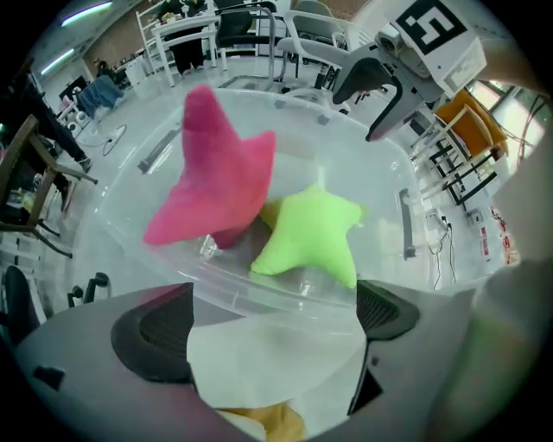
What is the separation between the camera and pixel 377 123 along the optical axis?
12.2cm

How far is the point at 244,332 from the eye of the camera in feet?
0.526

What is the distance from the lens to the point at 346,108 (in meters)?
0.714

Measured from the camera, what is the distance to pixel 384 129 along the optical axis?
0.120 m
